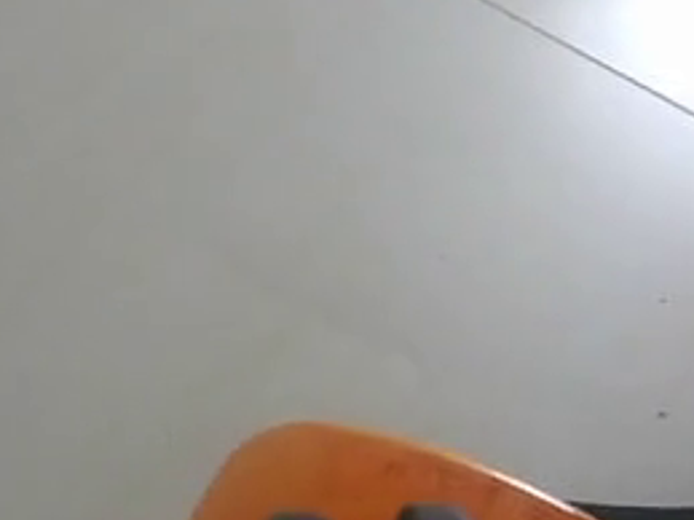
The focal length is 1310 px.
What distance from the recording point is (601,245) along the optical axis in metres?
0.557

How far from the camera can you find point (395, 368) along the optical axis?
48.2cm

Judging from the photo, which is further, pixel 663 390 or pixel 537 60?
pixel 537 60

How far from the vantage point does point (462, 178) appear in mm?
560

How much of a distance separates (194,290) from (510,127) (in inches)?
7.27

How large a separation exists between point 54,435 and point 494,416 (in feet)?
0.519

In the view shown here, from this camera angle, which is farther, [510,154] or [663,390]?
[510,154]

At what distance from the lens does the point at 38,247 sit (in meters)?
0.472

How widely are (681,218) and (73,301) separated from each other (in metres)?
0.274

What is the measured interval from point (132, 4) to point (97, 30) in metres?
0.025

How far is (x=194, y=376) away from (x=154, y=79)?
0.150m

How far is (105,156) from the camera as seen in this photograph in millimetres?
511

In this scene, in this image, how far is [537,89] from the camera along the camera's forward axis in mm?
615

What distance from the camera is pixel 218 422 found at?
0.446 meters

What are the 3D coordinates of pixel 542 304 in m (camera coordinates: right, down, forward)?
(0.078, 0.018, 0.525)

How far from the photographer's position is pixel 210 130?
1.761 feet

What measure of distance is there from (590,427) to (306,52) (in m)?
0.212

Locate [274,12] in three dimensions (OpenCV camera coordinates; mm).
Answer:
(-32, -111, 599)

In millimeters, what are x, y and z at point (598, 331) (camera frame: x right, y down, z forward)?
(101, 28, 524)

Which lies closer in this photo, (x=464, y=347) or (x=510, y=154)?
(x=464, y=347)

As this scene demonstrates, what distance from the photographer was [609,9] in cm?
67.7
